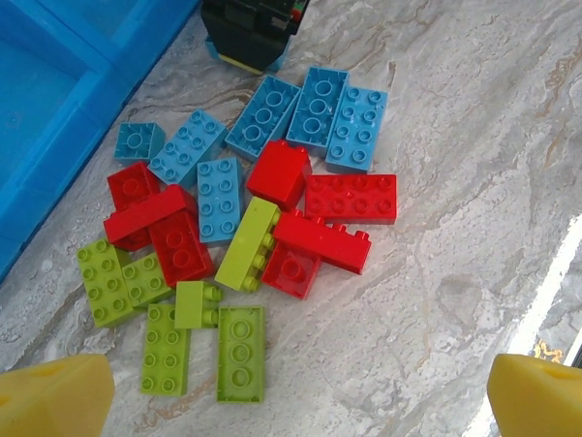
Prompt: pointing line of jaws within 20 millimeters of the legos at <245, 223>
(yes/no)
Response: No.

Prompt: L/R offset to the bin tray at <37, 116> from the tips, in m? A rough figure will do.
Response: Left by 0.24 meters.

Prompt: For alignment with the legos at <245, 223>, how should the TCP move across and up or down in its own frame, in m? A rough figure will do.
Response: Left by 0.04 meters; down by 0.04 meters.

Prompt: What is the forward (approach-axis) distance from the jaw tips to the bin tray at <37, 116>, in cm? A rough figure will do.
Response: ~29 centimeters.

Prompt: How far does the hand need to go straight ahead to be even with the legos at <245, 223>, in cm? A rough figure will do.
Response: ~17 centimeters.

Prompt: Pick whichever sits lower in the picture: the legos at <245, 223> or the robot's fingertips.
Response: The robot's fingertips.

